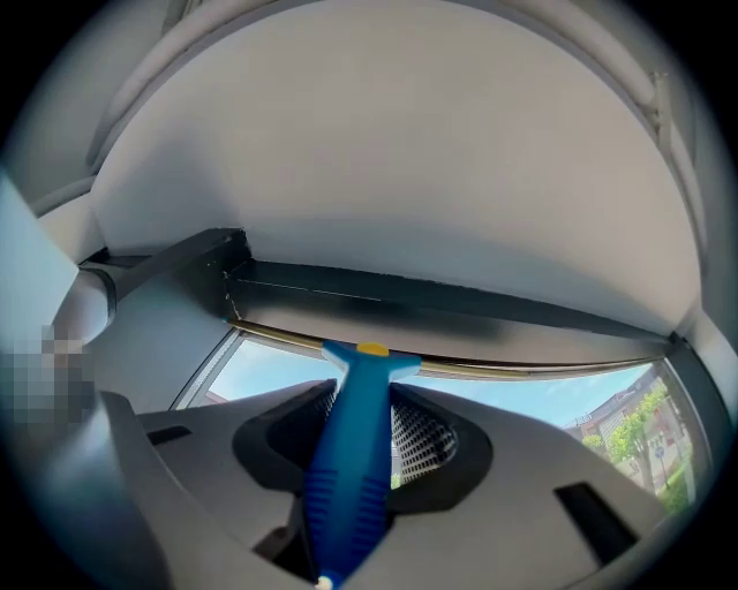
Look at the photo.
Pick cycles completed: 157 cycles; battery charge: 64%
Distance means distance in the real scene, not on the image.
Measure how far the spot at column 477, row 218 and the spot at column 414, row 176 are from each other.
Just about 0.071 m.
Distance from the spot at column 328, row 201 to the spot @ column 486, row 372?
approx 0.265 m
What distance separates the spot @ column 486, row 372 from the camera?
0.181 m from the camera.
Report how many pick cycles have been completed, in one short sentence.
157 pick cycles have been completed.
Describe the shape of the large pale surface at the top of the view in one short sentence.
It looks like a broad dome with a curved upper edge.
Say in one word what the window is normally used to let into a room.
Light
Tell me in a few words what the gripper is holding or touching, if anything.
A long blue object
